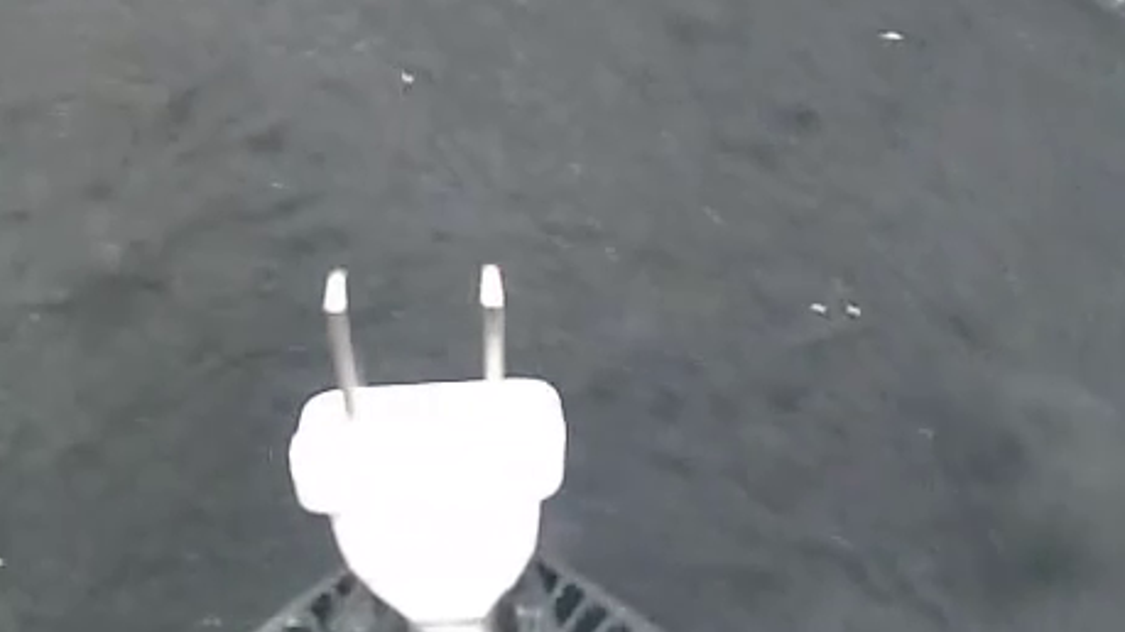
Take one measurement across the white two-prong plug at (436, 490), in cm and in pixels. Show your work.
Real size ≈ 2.6 cm
Opposite edges: (290, 458), (539, 514)
Size in the image = √((539 - 290)² + (514 - 458)²) = 255 px
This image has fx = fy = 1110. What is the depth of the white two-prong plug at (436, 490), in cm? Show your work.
Depth = focal length × real size / size in the image = 1110 × 2.6 / 255 = 11.3 cm
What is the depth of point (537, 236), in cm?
19.8
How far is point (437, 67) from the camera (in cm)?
20.4
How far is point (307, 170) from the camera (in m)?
0.19
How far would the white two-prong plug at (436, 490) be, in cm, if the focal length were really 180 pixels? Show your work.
Depth = focal length × real size / size in the image = 180 × 2.6 / 255 = 1.8 cm
